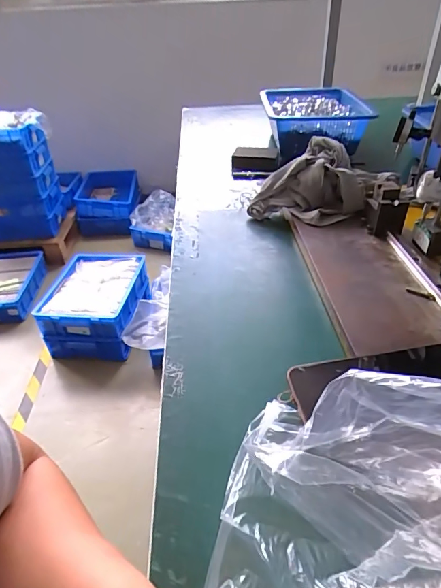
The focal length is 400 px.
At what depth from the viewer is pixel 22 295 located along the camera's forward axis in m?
1.76

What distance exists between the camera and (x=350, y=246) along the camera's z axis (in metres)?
0.57

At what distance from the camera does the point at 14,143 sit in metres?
1.88

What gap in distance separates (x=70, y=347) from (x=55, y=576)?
132.2 cm

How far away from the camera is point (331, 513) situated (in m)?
0.29

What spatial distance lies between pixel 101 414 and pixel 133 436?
139mm

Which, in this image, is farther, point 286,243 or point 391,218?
point 286,243

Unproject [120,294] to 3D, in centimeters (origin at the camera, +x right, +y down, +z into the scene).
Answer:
(-37.4, 0.1, 150.7)

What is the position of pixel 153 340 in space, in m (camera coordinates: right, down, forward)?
(-0.234, 0.163, 1.401)

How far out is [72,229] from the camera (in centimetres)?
231.4

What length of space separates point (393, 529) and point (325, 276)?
1.017ft

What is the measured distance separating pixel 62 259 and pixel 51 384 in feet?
2.69

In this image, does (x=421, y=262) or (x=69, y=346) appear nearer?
(x=421, y=262)

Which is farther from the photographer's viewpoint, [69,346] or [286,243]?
[69,346]

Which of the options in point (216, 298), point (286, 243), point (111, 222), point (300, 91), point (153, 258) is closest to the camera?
point (216, 298)

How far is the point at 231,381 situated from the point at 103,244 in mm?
2038

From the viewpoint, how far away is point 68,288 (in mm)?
1558

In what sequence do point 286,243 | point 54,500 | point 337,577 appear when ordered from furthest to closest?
point 286,243 → point 54,500 → point 337,577

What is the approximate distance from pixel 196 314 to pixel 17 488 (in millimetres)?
253

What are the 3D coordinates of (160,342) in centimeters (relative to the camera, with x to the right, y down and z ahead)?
(-20.8, 16.8, 138.5)

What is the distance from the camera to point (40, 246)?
2063 mm

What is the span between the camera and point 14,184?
76.46 inches

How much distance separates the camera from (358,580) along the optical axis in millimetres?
251
